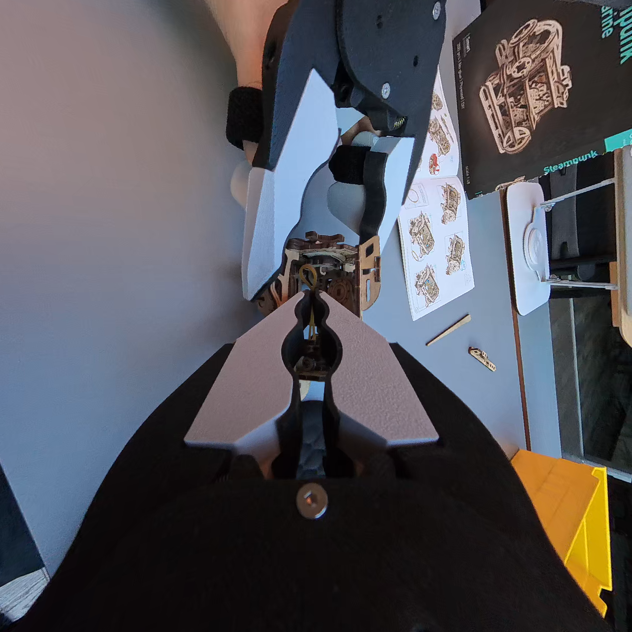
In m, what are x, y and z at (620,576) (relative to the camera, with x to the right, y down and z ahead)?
(1.771, 1.513, 1.539)

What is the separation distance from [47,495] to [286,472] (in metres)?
0.13

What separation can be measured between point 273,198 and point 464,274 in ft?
1.07

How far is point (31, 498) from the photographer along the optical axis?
0.13 metres

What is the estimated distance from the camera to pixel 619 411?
13.827 feet

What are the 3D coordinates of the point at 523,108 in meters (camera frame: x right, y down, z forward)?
(0.228, -0.228, 0.292)

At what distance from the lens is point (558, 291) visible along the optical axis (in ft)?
5.50

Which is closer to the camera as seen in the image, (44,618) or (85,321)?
(44,618)

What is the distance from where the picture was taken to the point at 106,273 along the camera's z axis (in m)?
0.15

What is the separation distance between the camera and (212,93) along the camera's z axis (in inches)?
7.02

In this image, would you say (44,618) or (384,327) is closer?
(44,618)

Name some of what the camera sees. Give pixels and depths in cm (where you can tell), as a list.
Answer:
- wooden stick [448,330]: 33.4 cm
- black box [540,85]: 27.6 cm
- instruction booklet [437,246]: 31.9 cm
- model [342,273]: 16.4 cm
- rubber band [307,277]

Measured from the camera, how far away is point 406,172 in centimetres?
16.7

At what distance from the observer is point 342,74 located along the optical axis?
0.391 ft

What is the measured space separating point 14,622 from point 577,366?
484.2cm

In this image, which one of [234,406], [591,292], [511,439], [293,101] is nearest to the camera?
[234,406]

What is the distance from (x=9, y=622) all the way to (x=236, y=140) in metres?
1.10

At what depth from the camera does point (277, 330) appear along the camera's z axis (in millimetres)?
102
